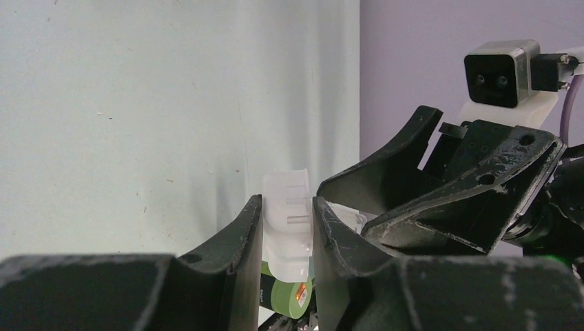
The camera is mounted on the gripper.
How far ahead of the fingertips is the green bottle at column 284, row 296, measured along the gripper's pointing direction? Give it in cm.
Around 1.6 cm forward.
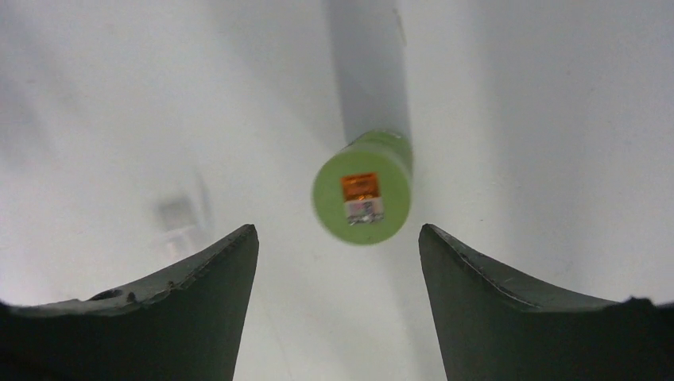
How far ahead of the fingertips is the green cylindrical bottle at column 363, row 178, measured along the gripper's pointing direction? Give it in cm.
Around 2.8 cm forward.
